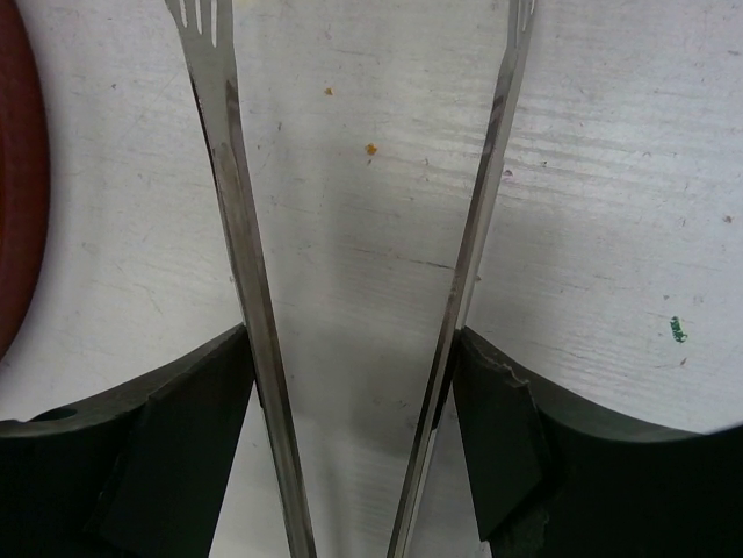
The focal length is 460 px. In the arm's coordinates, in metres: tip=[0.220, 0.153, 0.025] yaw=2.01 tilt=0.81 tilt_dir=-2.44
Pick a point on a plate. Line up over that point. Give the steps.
Plate: at (24, 140)
Spot straight below the gripper: (363, 328)
Offset right in the image ~ -0.129 m
Offset up in the image ~ 0.067 m
Image right, in the arm's axes = (cos(yaw), sin(yaw)) = (cos(2.01), sin(2.01)) = (-0.425, 0.905)
Image up, in the arm's axes = (-sin(yaw), cos(yaw)) = (-0.905, -0.425)
Move = offset right * image right + offset up * image up = -0.129 * (-0.425, 0.905) + 0.067 * (-0.905, -0.425) = (-0.006, -0.145) m
New position = tip + move = (0.220, 0.153) + (-0.006, -0.145) = (0.214, 0.008) m
Distance to move = sqrt((-0.006)**2 + (-0.145)**2) = 0.145 m
Already lined up (within 0.02 m)? 0.145 >= 0.02, so no
